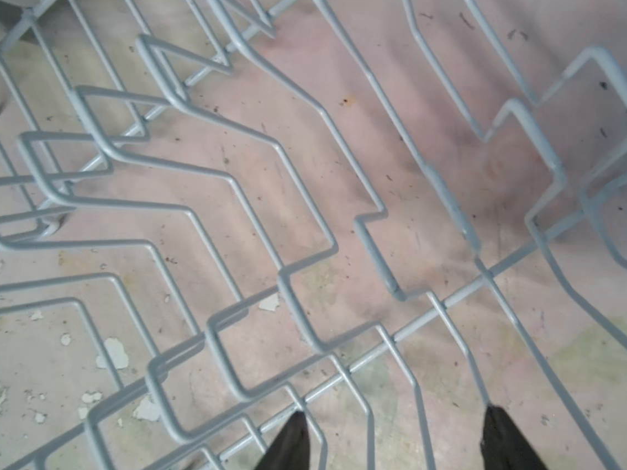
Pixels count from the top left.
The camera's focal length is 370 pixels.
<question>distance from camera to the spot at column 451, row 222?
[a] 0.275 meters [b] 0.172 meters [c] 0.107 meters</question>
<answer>[b] 0.172 meters</answer>
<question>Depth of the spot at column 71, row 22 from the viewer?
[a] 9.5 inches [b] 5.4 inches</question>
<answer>[a] 9.5 inches</answer>
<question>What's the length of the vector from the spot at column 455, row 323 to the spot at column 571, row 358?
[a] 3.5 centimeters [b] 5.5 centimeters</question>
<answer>[b] 5.5 centimeters</answer>
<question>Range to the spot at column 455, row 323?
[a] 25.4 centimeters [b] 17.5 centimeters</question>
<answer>[b] 17.5 centimeters</answer>
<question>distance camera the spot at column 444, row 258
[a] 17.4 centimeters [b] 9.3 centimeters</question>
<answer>[a] 17.4 centimeters</answer>
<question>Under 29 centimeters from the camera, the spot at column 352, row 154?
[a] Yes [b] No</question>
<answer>[a] Yes</answer>
